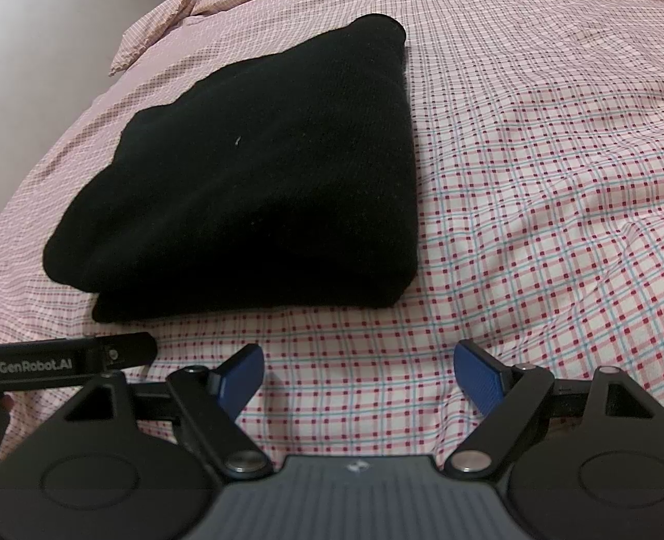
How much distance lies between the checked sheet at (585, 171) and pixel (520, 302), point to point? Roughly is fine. roughly 7 cm
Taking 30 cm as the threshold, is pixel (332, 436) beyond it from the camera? no
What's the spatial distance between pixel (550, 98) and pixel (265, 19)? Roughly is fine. My estimate is 52 cm.
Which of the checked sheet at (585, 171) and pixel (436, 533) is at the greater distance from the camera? Probably the checked sheet at (585, 171).
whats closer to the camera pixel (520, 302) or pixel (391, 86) Pixel (520, 302) sits closer.
